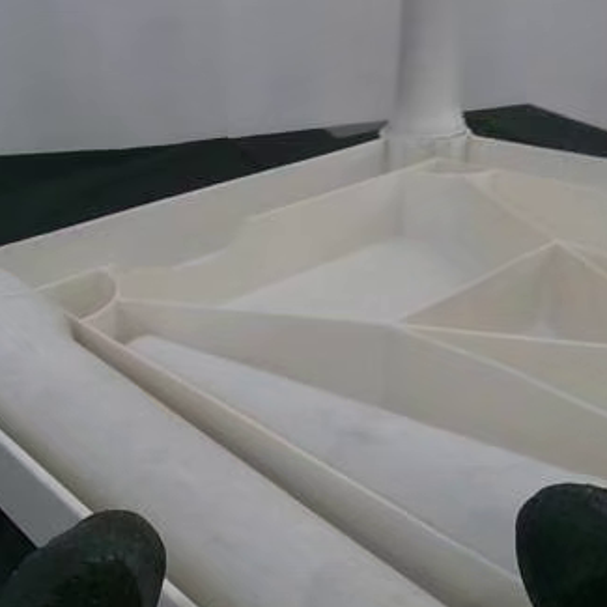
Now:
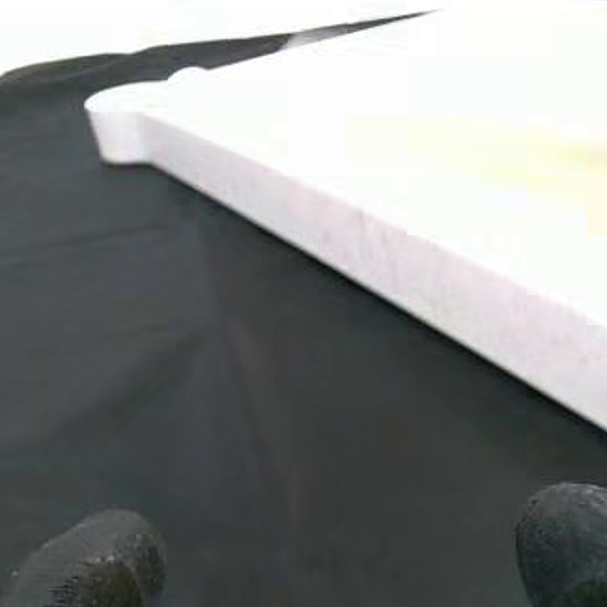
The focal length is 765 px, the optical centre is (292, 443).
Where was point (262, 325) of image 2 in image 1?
out of view
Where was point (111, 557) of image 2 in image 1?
on the gripper
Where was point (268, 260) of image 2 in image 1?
out of view
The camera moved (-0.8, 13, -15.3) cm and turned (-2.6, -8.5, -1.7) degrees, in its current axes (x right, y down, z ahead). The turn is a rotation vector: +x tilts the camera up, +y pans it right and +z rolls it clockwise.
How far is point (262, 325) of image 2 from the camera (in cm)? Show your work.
Match in image 1: out of view, so can't triangulate
Depth by eye ~ 29.5 cm
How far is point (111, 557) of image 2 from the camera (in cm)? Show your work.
Match in image 1: it moves with the camera, so can't triangulate
Depth by eye ~ 8.5 cm
